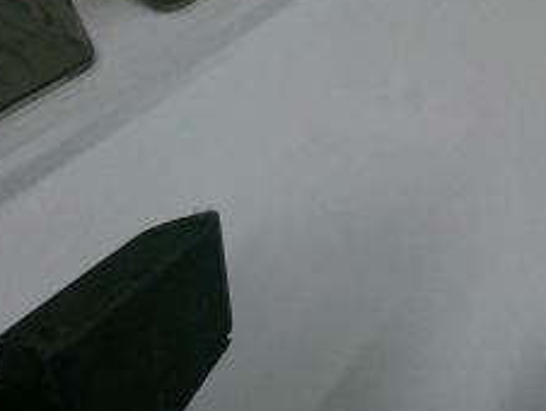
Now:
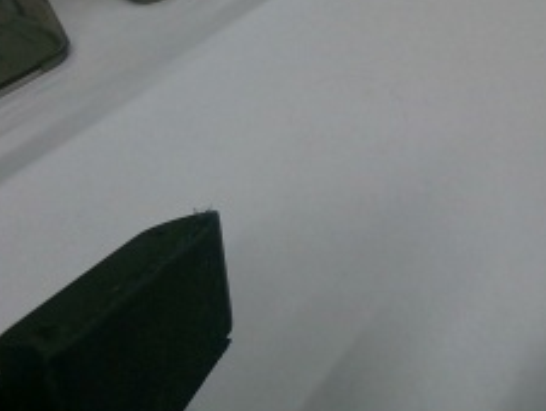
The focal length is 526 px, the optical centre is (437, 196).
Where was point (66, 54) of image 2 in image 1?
[92, 61]
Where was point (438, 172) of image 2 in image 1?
[453, 177]
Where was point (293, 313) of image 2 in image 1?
[311, 314]
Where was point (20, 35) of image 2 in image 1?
[49, 43]
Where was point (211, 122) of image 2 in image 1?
[231, 127]
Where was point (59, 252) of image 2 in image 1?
[85, 253]
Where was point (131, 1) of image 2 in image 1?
[153, 9]
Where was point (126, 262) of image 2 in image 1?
on the gripper
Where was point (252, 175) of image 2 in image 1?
[271, 179]
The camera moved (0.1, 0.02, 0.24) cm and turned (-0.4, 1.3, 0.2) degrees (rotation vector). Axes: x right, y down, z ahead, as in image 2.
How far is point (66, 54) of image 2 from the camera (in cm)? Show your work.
Match in image 1: (92, 61)
Lens distortion: small
Corrected for the turn = (92, 61) rotated by (0.4, -1.3, -0.2) degrees = (74, 56)
Disparity in x = 74 - 66 = 8 px, too small to triangulate
Depth by eye ≈ 18.0 cm
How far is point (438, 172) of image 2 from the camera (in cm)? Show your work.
Match in image 1: (453, 177)
Lens distortion: small
Corrected for the turn = (453, 177) rotated by (0.4, -1.3, -0.2) degrees = (441, 173)
Disparity in x = 441 - 438 = 3 px, too small to triangulate
Depth by eye ≈ 16.9 cm
